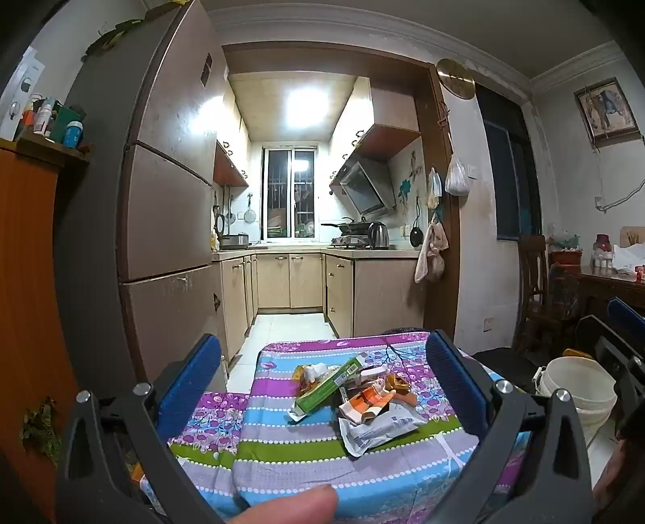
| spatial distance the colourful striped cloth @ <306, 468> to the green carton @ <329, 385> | 17 cm |
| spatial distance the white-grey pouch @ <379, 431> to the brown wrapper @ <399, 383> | 12 cm |
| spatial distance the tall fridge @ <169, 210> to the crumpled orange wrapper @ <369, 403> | 72 cm |
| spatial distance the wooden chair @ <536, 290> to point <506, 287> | 35 cm |
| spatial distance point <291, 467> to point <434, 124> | 176 cm |
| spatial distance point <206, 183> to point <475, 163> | 154 cm |
